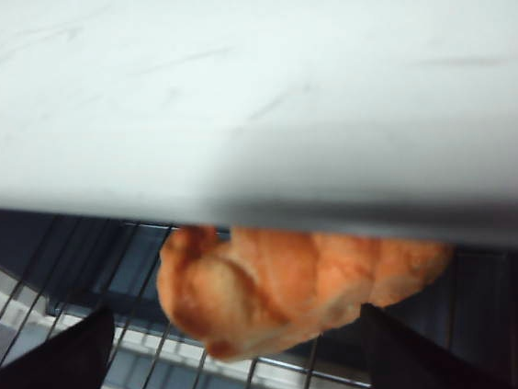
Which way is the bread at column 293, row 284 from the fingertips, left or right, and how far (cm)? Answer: right 1.8 cm
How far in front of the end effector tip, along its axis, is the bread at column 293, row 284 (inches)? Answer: around 0.6 in
